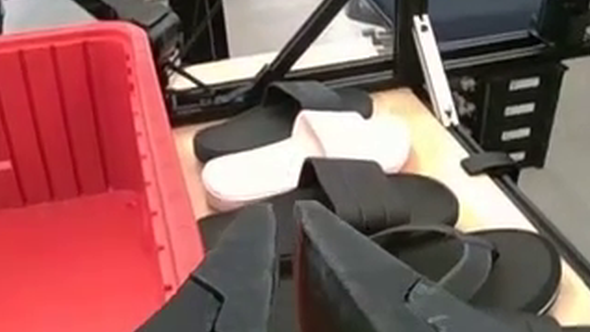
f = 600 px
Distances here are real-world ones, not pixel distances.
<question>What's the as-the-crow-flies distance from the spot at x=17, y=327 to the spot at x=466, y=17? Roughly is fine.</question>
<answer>159 cm</answer>
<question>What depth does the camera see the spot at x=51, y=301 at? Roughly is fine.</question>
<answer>55 cm</answer>
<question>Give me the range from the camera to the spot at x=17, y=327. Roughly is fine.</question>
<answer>52 cm</answer>
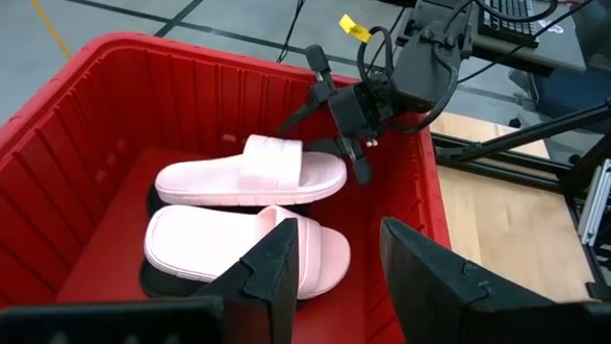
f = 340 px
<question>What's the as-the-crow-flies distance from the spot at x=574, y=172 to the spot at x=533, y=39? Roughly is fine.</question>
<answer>46 cm</answer>
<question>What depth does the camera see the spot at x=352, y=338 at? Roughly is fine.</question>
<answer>44 cm</answer>
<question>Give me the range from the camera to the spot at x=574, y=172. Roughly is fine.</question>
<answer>62 cm</answer>
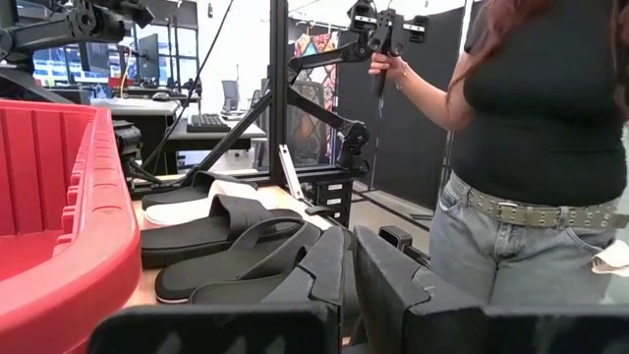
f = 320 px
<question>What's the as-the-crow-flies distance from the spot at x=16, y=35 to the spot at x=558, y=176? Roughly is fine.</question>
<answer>104 cm</answer>
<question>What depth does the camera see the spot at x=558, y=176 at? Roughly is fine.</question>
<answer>52 cm</answer>
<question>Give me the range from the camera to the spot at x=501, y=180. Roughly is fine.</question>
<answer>57 cm</answer>
